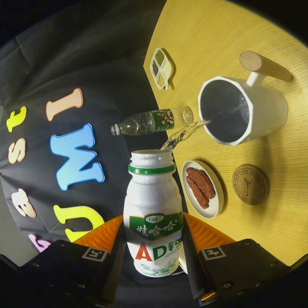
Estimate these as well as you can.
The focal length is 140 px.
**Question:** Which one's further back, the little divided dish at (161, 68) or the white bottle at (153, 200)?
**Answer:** The little divided dish.

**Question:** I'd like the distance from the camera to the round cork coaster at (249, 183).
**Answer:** 7.4 inches.

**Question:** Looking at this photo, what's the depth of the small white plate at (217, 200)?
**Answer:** 10.9 inches.

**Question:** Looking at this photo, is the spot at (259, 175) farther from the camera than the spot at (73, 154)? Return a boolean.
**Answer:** False

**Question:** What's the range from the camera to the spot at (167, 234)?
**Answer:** 3.9 inches.

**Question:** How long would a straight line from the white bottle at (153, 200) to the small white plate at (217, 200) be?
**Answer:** 9.5 inches.

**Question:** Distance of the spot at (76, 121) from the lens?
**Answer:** 26.4 inches.

